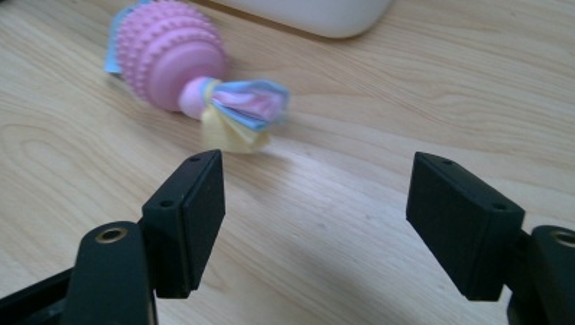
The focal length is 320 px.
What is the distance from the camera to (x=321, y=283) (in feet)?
0.465

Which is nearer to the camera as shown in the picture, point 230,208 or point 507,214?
point 507,214

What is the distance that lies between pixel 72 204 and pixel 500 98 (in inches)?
9.80

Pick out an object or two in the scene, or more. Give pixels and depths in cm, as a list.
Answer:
- toy [181,58]: 14.9 cm

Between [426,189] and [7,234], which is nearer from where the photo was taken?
[426,189]

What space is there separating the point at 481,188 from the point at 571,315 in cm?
3.5

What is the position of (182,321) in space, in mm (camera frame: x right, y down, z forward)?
(-46, 70, 137)

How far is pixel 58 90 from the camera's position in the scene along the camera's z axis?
206 millimetres

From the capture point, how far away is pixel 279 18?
21.1cm

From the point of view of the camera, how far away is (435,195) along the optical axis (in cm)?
8.8

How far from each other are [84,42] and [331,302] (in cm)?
24.1

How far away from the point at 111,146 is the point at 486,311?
207 mm

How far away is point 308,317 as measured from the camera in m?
0.136

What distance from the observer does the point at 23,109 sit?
0.657 feet

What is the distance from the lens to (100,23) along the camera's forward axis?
23.7 centimetres

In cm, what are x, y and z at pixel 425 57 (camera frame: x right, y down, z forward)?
(9.0, -6.9, 20.3)

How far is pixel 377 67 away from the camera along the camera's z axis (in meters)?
0.201

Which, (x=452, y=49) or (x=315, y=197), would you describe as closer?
(x=315, y=197)
